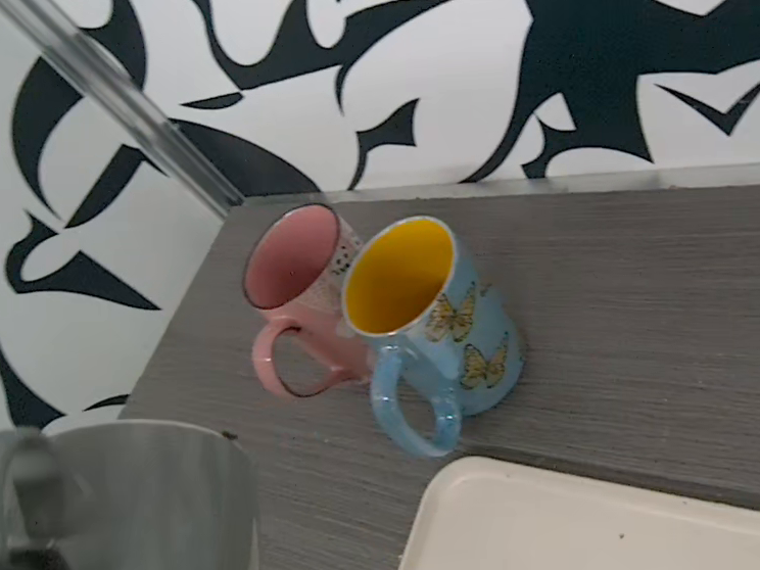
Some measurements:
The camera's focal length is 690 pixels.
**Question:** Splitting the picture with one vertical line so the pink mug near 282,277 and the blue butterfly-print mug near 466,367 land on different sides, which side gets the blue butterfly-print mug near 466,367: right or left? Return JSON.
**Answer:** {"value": "right"}

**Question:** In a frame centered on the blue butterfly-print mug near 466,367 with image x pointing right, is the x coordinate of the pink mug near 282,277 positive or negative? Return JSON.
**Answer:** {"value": "negative"}

